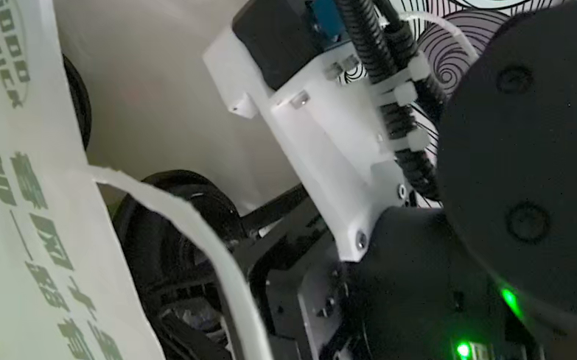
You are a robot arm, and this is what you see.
Prompt: Between point (456, 327) and point (349, 265), what's the distance? Use centimetres. Number only.
Response: 3.8

Prompt: Between point (246, 77) and point (99, 347), what's the distance? Use centimetres. Number only.
Response: 11.2

Prompt: Between point (471, 0) and point (462, 194), what's the distance? Use centimetres. Number only.
Response: 63.0

Prompt: How far off is point (246, 77) from whoever took this picture? Use centimetres. Number only.
Response: 17.6

Prompt: I want to know how far point (349, 265) is from the camera. Use centimetres. Number only.
Response: 17.5

